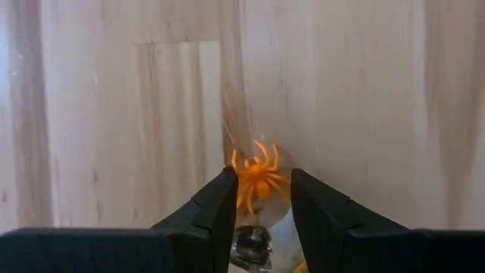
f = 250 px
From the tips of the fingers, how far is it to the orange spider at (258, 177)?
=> 0.3 inches.
